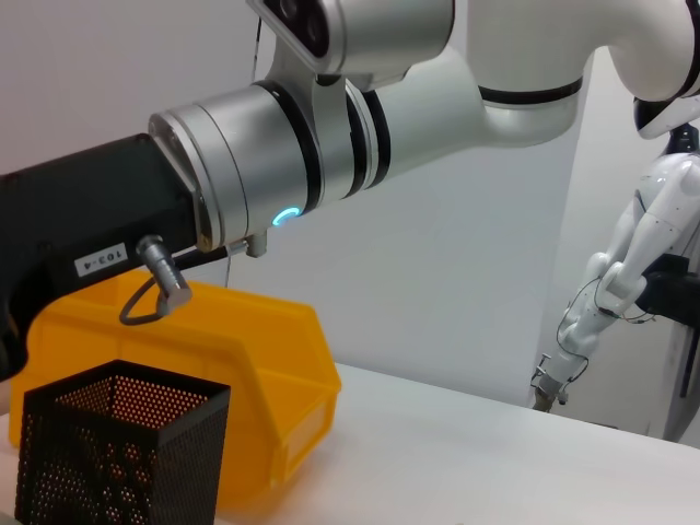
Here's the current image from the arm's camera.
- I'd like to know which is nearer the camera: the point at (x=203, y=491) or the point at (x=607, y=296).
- the point at (x=203, y=491)
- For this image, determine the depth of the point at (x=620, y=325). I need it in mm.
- ~2380 millimeters
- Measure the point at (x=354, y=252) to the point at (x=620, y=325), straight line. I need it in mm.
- ~1847 millimeters
